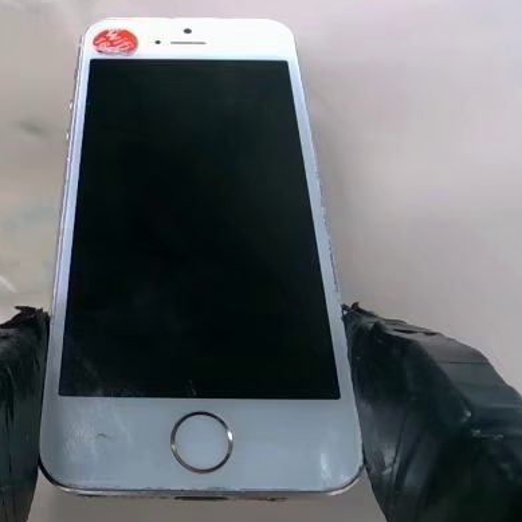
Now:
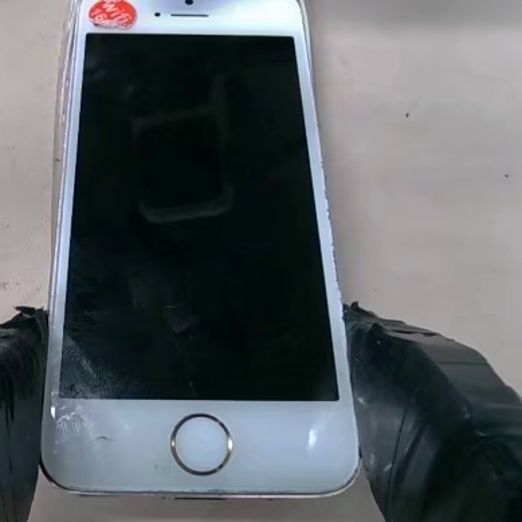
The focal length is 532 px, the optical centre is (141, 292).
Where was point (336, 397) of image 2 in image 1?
moved
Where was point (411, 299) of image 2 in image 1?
hidden
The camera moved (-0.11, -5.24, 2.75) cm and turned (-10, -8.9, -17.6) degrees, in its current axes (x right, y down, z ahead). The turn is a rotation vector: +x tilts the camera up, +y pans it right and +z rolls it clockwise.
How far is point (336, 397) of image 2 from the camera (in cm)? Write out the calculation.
Match in image 1: it moved, so can't triangulate
Estimated depth ≈ 9.2 cm
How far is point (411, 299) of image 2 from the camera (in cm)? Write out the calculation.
Match in image 1: hidden, so can't triangulate
Estimated depth ≈ 11.6 cm
